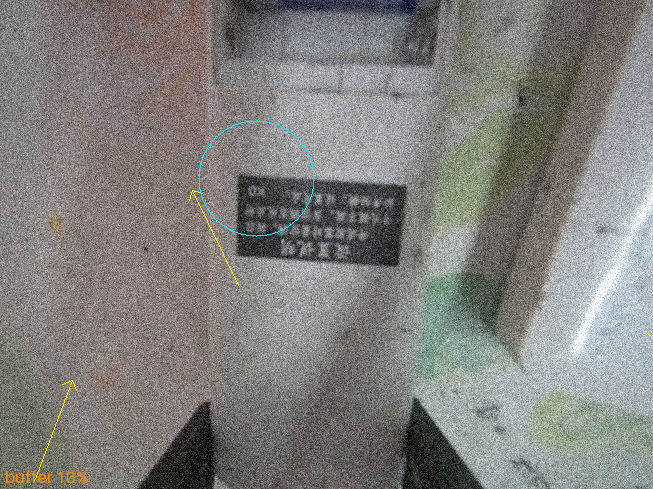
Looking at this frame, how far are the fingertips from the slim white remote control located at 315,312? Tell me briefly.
4.1cm in a straight line.

